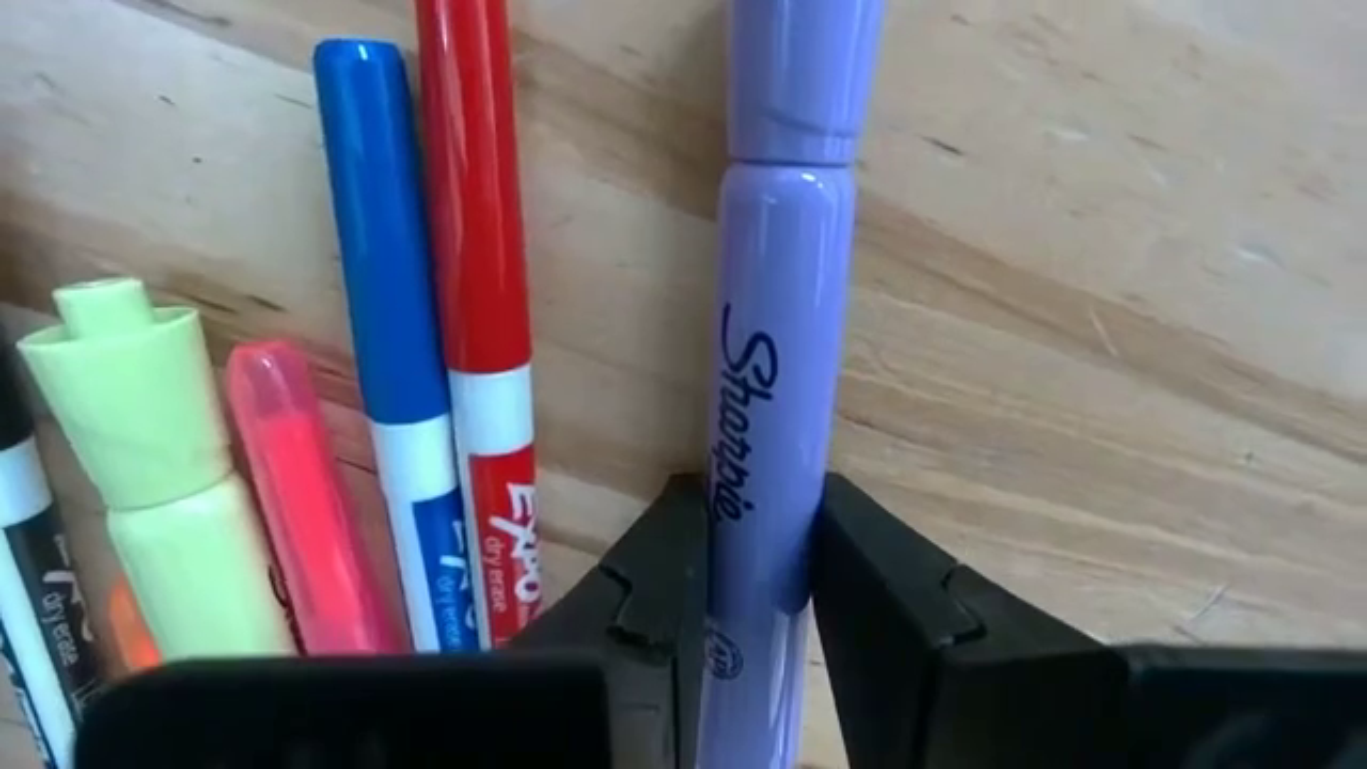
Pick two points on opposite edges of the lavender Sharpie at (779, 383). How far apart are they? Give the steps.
Physical size ≈ 1.5 cm
Opposite edges: (713, 379), (835, 387)
Size in pixels = sqrt((835 - 713)^2 + (387 - 379)^2) = 122 px
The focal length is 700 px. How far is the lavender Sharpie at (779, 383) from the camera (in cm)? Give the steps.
Depth = focal length * physical size / size in pixels = 700 * 1.5 / 122 = 8.6 cm
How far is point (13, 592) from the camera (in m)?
0.10
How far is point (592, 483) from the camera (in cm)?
10.6
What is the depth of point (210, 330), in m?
0.09
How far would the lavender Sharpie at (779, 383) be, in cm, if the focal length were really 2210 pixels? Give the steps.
Depth = focal length * physical size / size in pixels = 2210 * 1.5 / 122 = 27.2 cm
